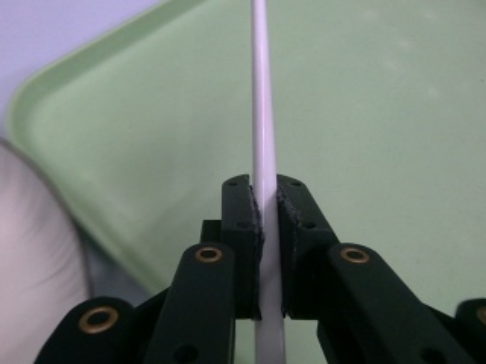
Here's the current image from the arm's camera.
Please tell me the depth of the white plate at x=2, y=250 as seen from the camera. Give it in cm. No need to be exact.
Answer:
13 centimeters
How far does point x=407, y=135 lie from the point of view of this shot? Give it in cm. No need to be exact.
Answer:
20 centimeters
hey which is further back, the green tray at x=397, y=114 or point x=158, y=122
Answer:
The green tray at x=397, y=114
